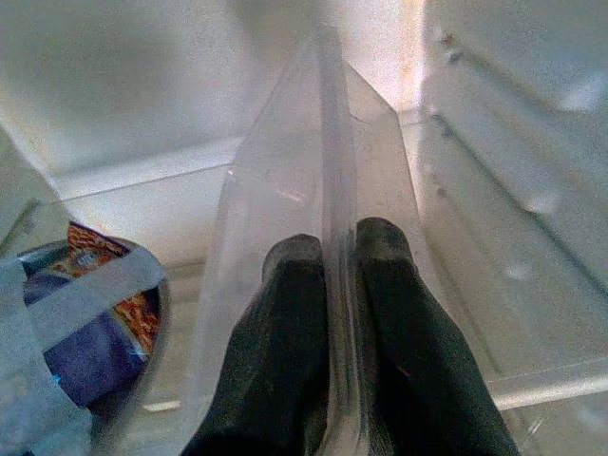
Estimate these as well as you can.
Query: Quick check: how far is the point at [63, 342] from the point at [131, 334]? [inches]
Result: 1.1 in
Query: Find which of the point at [131, 334] and the point at [126, 76] lies farther from the camera.
Result: the point at [126, 76]
Query: Depth check: which is nearer the camera, the point at [63, 342] or the point at [414, 139]?
Result: the point at [63, 342]
Query: From this vantage point, how far off is the point at [15, 155]? [inches]
Result: 12.8 in
Query: Camera-to-point at [324, 387] range? [inches]
Result: 2.5 in
Query: Measure the point at [414, 139] to the point at [324, 387], straight line. [inches]
Result: 12.3 in
Query: I need the actual distance from the point at [126, 76] to the point at [15, 155], not the on-screen one. [inches]
Result: 4.9 in
